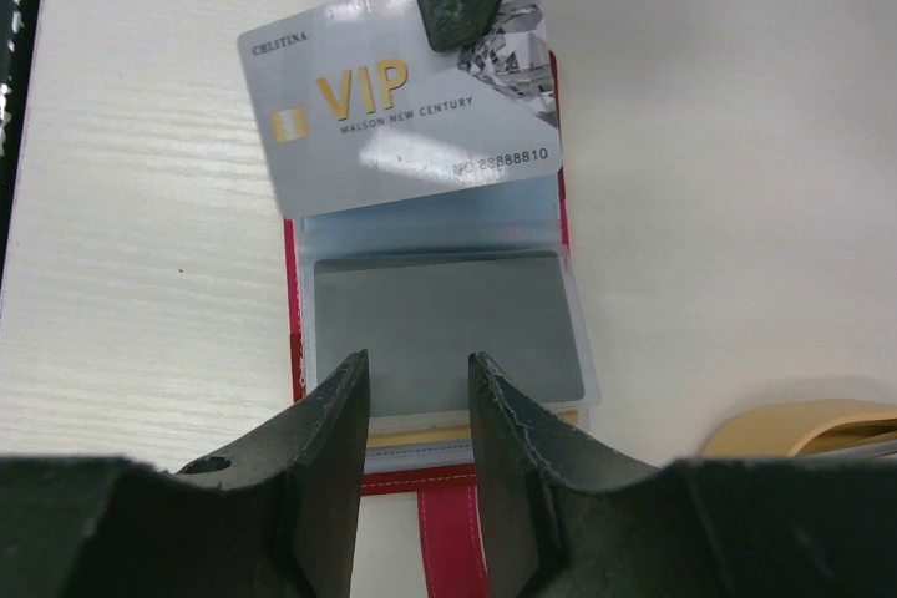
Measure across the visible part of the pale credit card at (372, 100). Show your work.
Real span: about 8.3 cm
Opposite edges: (257, 120), (549, 70)
Apparent span = sqrt((549 - 257)^2 + (120 - 70)^2) = 296 px
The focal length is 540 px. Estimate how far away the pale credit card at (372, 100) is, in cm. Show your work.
Depth = focal length * real span / apparent span = 540 * 8.3 / 296 = 15.1 cm
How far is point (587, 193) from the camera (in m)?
0.21
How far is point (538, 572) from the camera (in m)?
0.06
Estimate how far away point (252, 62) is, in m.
0.15
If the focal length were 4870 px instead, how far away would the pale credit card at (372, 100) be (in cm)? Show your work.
Depth = focal length * real span / apparent span = 4870 * 8.3 / 296 = 136.6 cm
